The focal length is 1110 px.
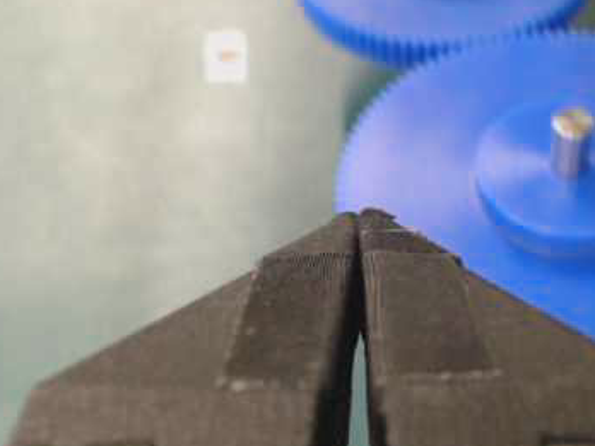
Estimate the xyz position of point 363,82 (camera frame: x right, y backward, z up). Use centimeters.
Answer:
(2.8, -47.9, 6.1)

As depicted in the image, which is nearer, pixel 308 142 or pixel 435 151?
pixel 435 151

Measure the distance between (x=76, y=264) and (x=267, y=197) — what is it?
0.255 ft

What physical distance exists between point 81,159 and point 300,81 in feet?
0.323

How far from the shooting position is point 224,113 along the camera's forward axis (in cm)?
47.6

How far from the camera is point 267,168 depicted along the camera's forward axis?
0.453 m

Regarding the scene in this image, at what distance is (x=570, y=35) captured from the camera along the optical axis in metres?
0.404

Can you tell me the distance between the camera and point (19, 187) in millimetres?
462

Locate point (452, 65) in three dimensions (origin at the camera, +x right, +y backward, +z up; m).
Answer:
(0.056, -0.400, 0.057)

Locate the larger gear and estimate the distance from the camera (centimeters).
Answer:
[430,156], 37.5 centimeters

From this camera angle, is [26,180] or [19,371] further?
[26,180]

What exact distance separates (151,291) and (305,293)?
30.4 centimetres

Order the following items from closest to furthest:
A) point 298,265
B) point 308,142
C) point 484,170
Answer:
point 298,265
point 484,170
point 308,142

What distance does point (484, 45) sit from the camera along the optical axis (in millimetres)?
405

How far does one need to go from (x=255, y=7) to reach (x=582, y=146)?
22.5 cm

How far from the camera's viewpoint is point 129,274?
425mm

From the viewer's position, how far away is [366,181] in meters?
0.370

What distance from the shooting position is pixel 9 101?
496 mm
